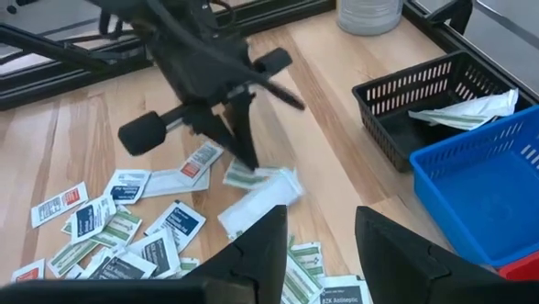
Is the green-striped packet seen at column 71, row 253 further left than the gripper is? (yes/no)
Yes
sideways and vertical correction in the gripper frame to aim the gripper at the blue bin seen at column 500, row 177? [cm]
20.7 right / 6.6 down
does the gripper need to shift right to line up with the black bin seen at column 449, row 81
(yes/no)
Yes
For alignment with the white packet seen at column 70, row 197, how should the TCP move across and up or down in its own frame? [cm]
28.5 left / 10.8 down
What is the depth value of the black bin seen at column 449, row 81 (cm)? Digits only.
37.5
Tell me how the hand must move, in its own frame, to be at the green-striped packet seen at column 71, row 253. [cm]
24.9 left / 14.3 down / 16.6 forward
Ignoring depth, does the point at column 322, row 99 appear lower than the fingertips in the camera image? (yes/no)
No
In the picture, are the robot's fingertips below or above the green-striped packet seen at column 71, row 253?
Above
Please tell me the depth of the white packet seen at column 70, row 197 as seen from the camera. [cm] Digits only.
35.9
